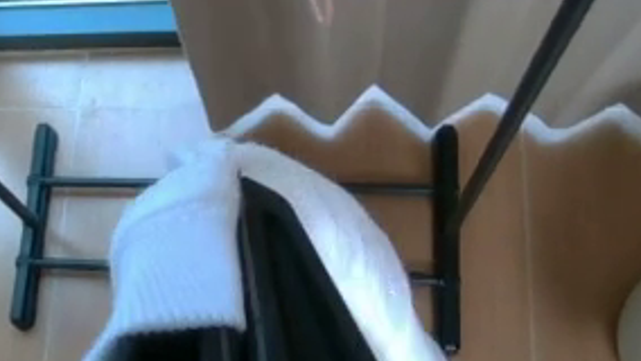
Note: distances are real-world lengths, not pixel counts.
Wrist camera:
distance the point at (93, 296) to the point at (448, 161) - 0.70 m
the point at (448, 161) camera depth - 1.41 m
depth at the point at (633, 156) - 1.45 m
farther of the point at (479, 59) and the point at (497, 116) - the point at (497, 116)
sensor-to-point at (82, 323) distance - 1.34 m
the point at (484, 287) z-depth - 1.38 m
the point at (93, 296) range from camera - 1.36 m
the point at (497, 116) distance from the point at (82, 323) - 0.87 m
